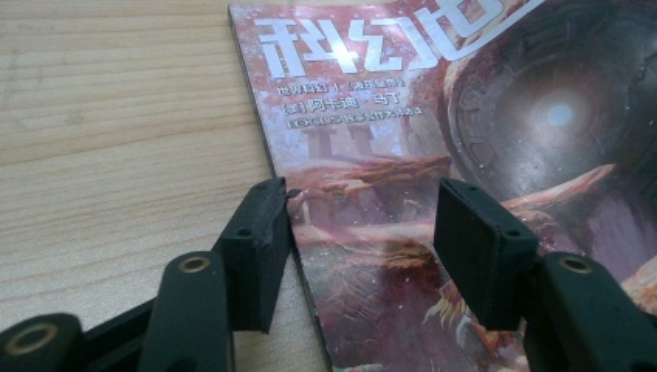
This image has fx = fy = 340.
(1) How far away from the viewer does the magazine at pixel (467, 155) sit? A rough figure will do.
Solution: Roughly 5 inches.
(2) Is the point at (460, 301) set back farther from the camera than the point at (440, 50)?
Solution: No.
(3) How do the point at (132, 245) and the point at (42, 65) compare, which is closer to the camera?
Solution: The point at (132, 245).
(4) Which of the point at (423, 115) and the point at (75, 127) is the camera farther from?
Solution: The point at (423, 115).
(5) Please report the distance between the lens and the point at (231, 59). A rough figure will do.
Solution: Roughly 6 inches.
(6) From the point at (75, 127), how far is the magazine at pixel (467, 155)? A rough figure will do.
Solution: Roughly 6 inches.
